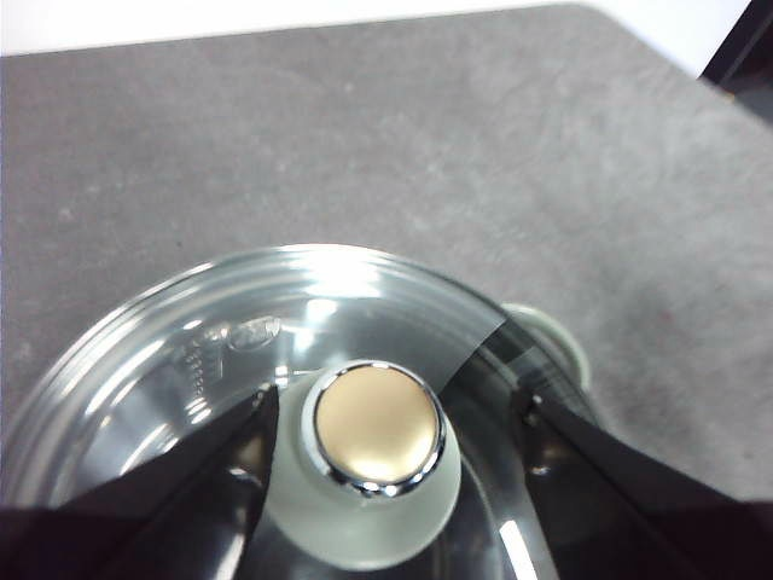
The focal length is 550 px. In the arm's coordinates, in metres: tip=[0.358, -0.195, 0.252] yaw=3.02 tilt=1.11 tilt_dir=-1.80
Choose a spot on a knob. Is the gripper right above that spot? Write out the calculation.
Knob: at (377, 425)
Spot straight below the gripper: (370, 466)
Error right in the image ≈ 0.002 m
Error up in the image ≈ 0.012 m
Image right, in the arm's axes = (cos(yaw), sin(yaw)) = (cos(3.02), sin(3.02)) = (-0.993, 0.121)
Image up, in the arm's axes = (-sin(yaw), cos(yaw)) = (-0.121, -0.993)
Move = error right * image right + error up * image up = 0.002 * (-0.993, 0.121) + 0.012 * (-0.121, -0.993) = (-0.003, -0.012) m
Goal = tip + move = (0.358, -0.195) + (-0.003, -0.012) = (0.355, -0.207) m
Length of the move = sqrt((-0.003)^2 + (-0.012)^2) = 0.012 m
Lined up (within 0.02 m)? 0.012 < 0.02, so yes
